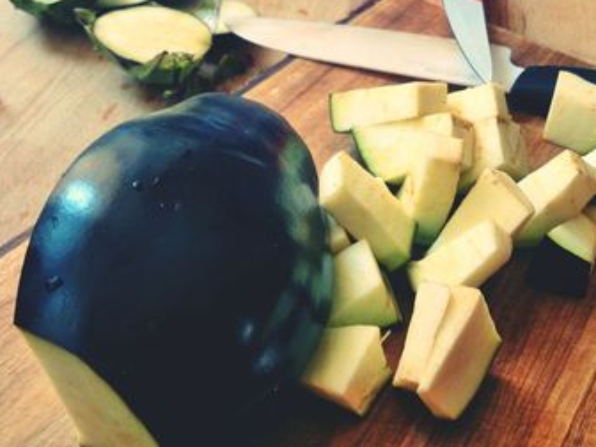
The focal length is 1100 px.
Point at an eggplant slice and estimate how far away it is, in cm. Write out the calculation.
Pixel: (151, 41)
Endpoints: (77, 15), (203, 55)
Size in pixels = √((203 - 77)² + (55 - 15)²) = 132 px
Physical size ≈ 6.2 cm
Distance from the camera = focal length × physical size / size in pixels = 1100 × 6.2 / 132 = 51.7 cm
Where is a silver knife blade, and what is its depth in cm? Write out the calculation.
Pixel: (375, 50)
Endpoints: (229, 25), (520, 71)
Size in pixels = √((520 - 229)² + (71 - 25)²) = 295 px
Physical size ≈ 13.8 cm
Distance from the camera = focal length × physical size / size in pixels = 1100 × 13.8 / 295 = 51.5 cm
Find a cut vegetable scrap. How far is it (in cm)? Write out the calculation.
Pixel: (458, 353)
Endpoints: (440, 417), (478, 290)
Size in pixels = √((478 - 440)² + (417 - 290)²) = 133 px
Physical size ≈ 4.5 cm
Distance from the camera = focal length × physical size / size in pixels = 1100 × 4.5 / 133 = 37.2 cm
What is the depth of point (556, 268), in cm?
41.7
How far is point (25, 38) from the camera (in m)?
0.553
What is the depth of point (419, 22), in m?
0.545
